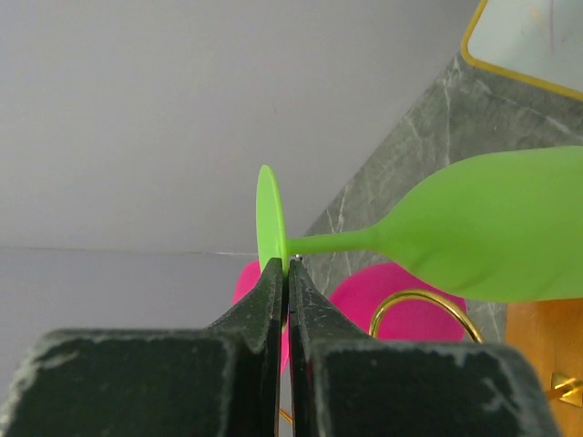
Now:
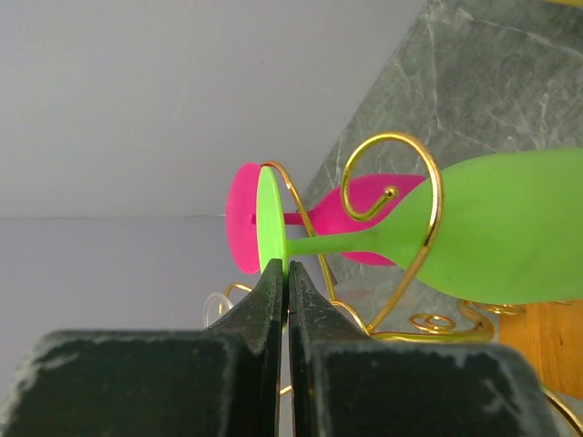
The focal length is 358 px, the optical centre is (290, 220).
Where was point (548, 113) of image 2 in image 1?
hidden
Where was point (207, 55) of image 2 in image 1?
[221, 102]
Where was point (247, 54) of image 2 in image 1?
[262, 104]
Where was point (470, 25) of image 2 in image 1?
[488, 99]
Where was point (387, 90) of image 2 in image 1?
[398, 148]
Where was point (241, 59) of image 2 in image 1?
[256, 108]
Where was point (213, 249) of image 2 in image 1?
[206, 290]
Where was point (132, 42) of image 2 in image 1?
[146, 86]
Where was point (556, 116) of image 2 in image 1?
hidden
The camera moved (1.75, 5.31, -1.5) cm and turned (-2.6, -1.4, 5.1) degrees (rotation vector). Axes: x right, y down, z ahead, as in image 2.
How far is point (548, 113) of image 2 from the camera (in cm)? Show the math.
In image 1: hidden, so can't triangulate
Depth by eye ≈ 39.0 cm
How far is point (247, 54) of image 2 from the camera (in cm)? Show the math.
In image 1: (262, 104)
Lens distortion: small
With the camera's turn undone = (262, 104) rotated by (2.6, 1.4, -5.1) degrees = (259, 89)
Parallax in y = 89 - 54 = 35 px
Pixels from centre = 89 - 220 = -131 px
Depth = (focal length · move down - pixels from centre · move ahead) / parallax = (358 · 5.31 - (-131) · (-1.5)) / 35 = (1900.98 - 196.5) / 35 = 1704.48 / 35 = 48.7 cm
